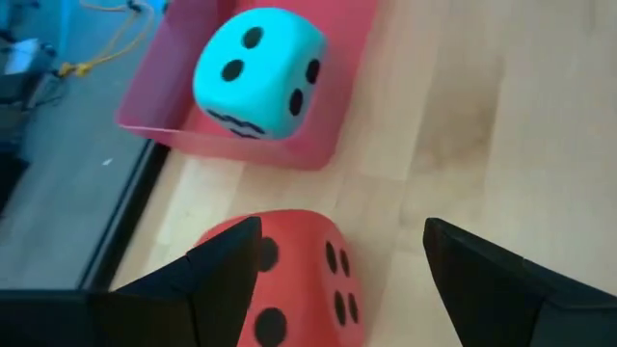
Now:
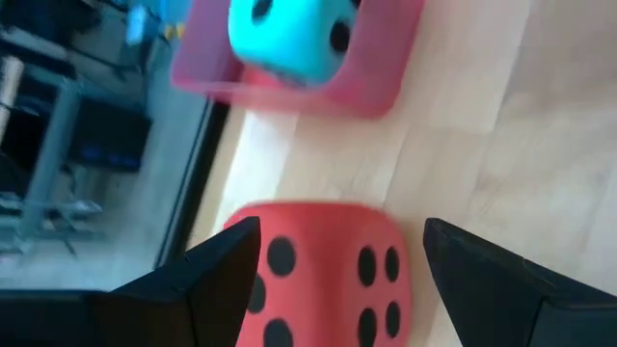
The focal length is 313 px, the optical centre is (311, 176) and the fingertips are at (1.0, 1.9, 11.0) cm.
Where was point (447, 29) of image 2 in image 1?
[370, 108]
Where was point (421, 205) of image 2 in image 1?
[357, 234]
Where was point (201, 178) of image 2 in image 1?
[132, 220]
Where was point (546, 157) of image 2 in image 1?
[441, 199]
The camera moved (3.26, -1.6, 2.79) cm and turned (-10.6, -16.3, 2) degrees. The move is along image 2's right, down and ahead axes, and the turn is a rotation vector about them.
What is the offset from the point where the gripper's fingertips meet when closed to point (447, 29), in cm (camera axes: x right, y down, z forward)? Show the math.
In image 1: (370, 108)
Lens distortion: small
Corrected for the turn = (370, 108) rotated by (10.6, 16.3, -2) degrees = (474, 28)
Parallax in x = 474 − 447 = 27 px
Pixels from centre = 474 − 311 = 163 px
Depth = (focal length × move right − pixels from centre × move ahead) / parallax = (313 × 3.26 − 163 × 2.79) / 27 = (1020.38 − 454.77) / 27 = 565.61 / 27 = 20.9 cm
Right of the camera = (x − centre x) × depth / focal length = (447 − 311) × 20.9 / 313 = 9.1 cm
Down from the camera = (y − centre y) × depth / focal length = (29 − 176) × 20.9 / 313 = -9.8 cm
Offset = (right, down, depth) − fingertips = (9.1, -9.8, 20.9) − (1.0, 1.9, 11.0) = (8.1, -11.7, 9.9) cm
If I closed now, would that point be between the fingertips? no
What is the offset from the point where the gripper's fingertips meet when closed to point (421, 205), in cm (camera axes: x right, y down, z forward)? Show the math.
In image 1: (357, 234)
Lens distortion: small
Corrected for the turn = (357, 234) rotated by (10.6, 16.3, -2) degrees = (454, 174)
Parallax in x = 454 − 421 = 33 px
Pixels from centre = 454 − 311 = 143 px
Depth = (focal length × move right − pixels from centre × move ahead) / parallax = (313 × 3.26 − 143 × 2.79) / 33 = (1020.38 − 398.97) / 33 = 621.41 / 33 = 18.8 cm
Right of the camera = (x − centre x) × depth / focal length = (421 − 311) × 18.8 / 313 = 6.6 cm
Down from the camera = (y − centre y) × depth / focal length = (205 − 176) × 18.8 / 313 = 1.7 cm
Offset = (right, down, depth) − fingertips = (6.6, 1.7, 18.8) − (1.0, 1.9, 11.0) = (5.6, -0.2, 7.8) cm
If I closed now, would that point be between the fingertips? no
